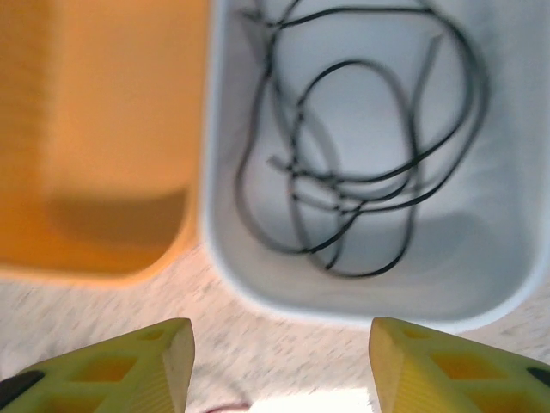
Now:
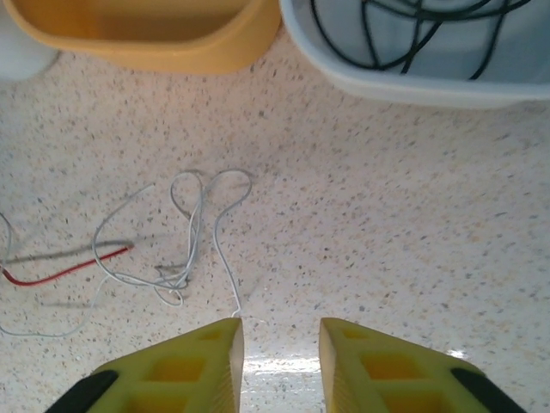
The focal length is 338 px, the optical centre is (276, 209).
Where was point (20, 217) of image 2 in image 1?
out of view
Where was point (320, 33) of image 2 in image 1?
[251, 231]
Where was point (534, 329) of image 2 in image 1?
out of view
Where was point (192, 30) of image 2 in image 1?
[136, 212]
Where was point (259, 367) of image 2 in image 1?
out of view
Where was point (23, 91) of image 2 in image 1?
out of view
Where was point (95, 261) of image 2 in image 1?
out of view
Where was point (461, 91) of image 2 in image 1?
hidden
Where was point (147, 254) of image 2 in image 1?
out of view
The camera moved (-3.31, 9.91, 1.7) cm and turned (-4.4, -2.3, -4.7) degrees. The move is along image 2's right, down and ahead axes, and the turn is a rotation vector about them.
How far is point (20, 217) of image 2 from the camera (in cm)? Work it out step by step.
Match in image 1: out of view, so can't triangulate
Estimated depth ≈ 26.7 cm
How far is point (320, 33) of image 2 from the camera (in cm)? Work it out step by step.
Match in image 1: (251, 231)
Lens distortion: small
With the camera's turn undone = (251, 231) rotated by (4.4, 2.3, 4.7) degrees = (264, 203)
Parallax in y = 203 - 33 = 170 px
Pixels from centre = 203 - 209 = -6 px
Depth = (focal length × move down - pixels from centre × move ahead) / parallax = (338 × 9.91 - (-6) × 1.7) / 170 = (3349.58 - (-10.2)) / 170 = 3359.78 / 170 = 19.8 cm
